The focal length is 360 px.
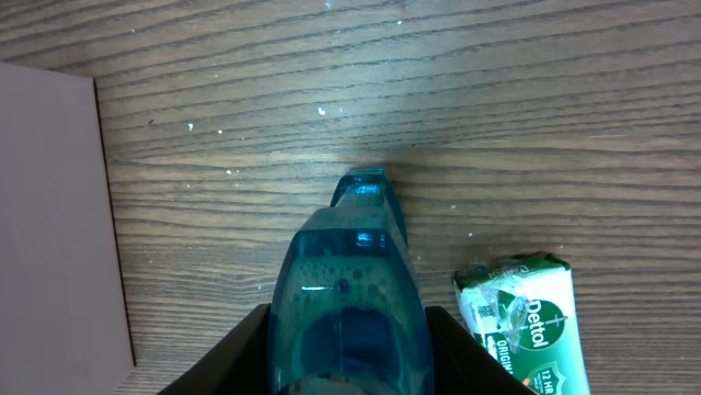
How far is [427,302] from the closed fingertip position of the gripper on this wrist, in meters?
0.127

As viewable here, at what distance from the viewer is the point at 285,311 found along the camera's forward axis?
0.080 meters

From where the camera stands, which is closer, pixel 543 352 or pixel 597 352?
pixel 543 352

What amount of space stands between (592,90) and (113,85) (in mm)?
261

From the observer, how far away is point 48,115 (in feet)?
0.567

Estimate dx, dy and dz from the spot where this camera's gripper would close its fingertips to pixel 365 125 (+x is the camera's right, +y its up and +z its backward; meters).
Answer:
(0.010, 0.073, -0.099)

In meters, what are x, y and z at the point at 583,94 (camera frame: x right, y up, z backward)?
(0.122, 0.052, -0.182)

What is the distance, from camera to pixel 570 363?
178mm

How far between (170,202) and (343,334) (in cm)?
17.6

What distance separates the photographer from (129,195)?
21.3cm

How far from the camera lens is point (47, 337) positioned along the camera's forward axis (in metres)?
0.170

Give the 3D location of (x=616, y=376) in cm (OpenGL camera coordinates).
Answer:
(15.8, -10.6, -20.7)

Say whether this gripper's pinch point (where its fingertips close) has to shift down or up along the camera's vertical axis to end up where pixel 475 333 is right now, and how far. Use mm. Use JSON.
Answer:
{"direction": "down", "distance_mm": 36}

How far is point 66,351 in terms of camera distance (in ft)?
0.591

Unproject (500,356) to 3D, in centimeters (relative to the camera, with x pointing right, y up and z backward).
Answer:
(7.8, -8.2, -18.1)

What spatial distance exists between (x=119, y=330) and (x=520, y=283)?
9.29 inches

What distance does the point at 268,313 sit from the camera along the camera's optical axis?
0.297ft

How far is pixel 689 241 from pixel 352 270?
0.214 metres

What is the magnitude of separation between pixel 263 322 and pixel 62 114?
0.572ft

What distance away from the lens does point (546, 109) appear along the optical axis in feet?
0.605

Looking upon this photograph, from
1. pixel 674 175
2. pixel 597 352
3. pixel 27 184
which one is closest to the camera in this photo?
pixel 27 184

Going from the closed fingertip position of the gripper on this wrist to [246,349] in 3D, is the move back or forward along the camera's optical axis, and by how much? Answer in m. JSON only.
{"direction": "back", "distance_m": 0.022}

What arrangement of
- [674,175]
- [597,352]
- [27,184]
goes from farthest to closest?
[597,352], [674,175], [27,184]

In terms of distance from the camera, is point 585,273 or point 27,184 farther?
point 585,273

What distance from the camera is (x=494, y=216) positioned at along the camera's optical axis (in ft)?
0.645

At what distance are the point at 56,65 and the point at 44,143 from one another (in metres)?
0.062
